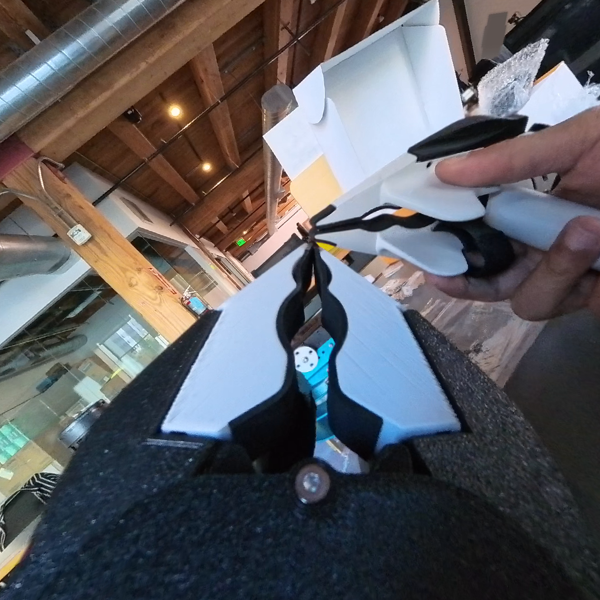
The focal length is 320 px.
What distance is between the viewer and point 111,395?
4.222 metres

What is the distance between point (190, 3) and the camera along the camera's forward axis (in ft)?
8.030

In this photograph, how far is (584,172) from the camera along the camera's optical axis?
0.131 m

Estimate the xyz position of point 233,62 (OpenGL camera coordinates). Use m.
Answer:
(-0.917, 3.371, -4.315)

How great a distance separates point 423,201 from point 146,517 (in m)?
0.147

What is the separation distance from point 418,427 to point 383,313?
36 millimetres

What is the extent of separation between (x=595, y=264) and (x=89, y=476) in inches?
7.23

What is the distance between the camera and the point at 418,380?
0.074 metres

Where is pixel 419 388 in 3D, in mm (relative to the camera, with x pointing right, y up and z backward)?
(28, -20, -72)

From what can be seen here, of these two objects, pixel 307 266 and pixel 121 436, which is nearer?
pixel 121 436

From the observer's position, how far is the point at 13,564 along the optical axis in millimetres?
1408

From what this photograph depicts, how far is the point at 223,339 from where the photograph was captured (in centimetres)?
8.6

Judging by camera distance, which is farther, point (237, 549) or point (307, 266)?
point (307, 266)

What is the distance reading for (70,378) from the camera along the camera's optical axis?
420.4 centimetres

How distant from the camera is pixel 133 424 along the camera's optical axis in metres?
0.068

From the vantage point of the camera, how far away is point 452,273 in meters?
0.150

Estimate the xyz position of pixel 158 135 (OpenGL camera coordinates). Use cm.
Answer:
(-202.2, 240.5, -456.1)

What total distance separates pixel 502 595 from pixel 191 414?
0.058m

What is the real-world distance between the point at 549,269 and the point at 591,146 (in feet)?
0.182

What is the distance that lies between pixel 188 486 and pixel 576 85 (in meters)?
0.744
